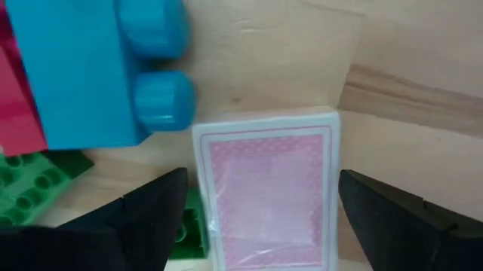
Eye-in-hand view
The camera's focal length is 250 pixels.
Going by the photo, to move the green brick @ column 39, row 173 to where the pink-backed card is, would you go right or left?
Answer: Right
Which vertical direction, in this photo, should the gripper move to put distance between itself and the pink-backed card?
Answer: Up
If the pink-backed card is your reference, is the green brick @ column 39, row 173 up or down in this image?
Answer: Up
